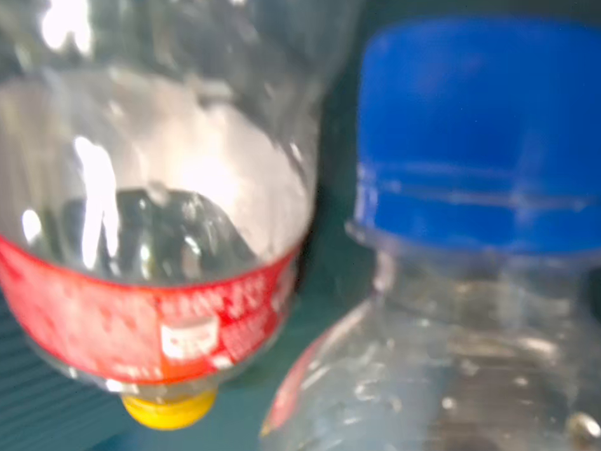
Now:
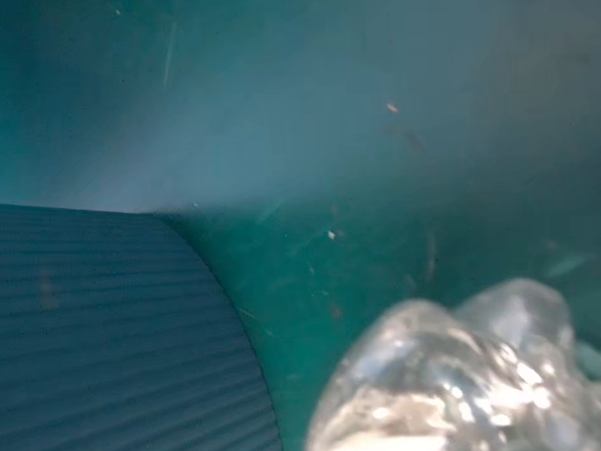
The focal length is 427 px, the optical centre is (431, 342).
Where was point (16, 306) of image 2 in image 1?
out of view
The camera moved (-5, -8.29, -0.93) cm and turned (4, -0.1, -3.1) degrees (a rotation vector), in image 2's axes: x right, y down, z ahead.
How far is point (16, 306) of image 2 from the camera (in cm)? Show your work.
Match in image 1: out of view, so can't triangulate
Depth: about 12.6 cm
